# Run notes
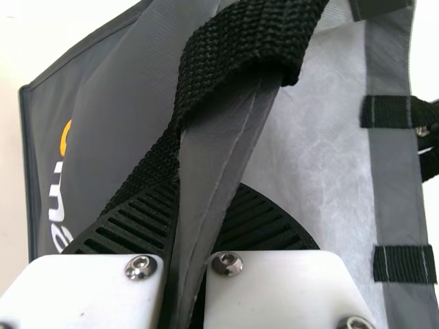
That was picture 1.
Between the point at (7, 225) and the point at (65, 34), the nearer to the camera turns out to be the point at (7, 225).
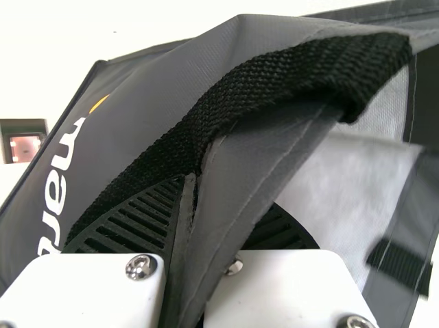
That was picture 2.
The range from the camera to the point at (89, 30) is 514 mm.
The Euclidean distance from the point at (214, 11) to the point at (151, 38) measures 164 mm.
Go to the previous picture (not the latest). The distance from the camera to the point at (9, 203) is 399 mm.
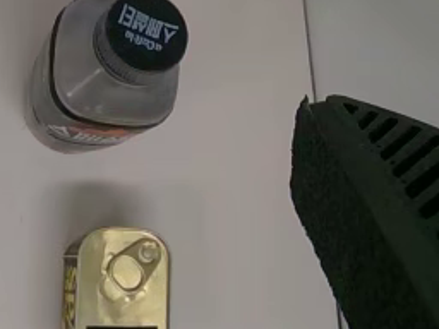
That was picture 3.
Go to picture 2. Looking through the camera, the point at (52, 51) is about 476 mm away.
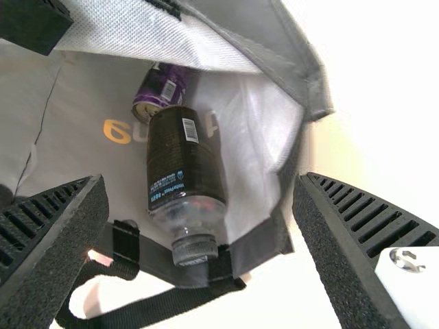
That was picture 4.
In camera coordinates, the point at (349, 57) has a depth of 368 mm.
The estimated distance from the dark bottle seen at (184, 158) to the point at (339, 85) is 265 mm.
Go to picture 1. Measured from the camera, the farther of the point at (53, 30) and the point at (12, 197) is the point at (53, 30).
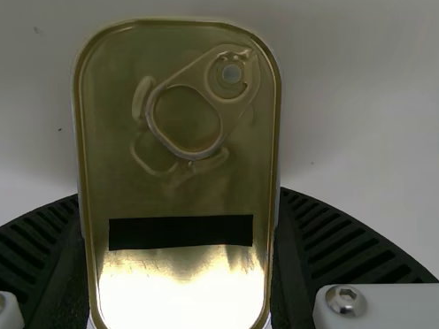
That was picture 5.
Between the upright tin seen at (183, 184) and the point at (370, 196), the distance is 101 mm.
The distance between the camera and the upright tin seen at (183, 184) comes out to 95 mm.
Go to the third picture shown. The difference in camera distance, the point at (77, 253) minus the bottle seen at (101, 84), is 81 mm.
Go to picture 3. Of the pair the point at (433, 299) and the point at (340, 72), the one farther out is the point at (340, 72).
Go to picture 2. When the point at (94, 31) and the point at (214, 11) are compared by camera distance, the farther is the point at (214, 11).
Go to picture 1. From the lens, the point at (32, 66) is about 470 mm away.
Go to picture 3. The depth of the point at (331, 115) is 105 mm.
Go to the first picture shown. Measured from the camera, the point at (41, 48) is 488 mm away.
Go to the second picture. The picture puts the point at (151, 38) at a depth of 592 mm.
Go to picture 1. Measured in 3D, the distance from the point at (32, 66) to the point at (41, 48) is 43 mm.
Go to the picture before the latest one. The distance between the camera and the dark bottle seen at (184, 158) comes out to 263 mm.
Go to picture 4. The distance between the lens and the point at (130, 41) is 135 mm.
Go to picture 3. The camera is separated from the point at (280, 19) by 516 mm.
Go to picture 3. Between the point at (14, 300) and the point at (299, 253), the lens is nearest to the point at (14, 300).
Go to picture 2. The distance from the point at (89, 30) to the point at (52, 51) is 82 mm.
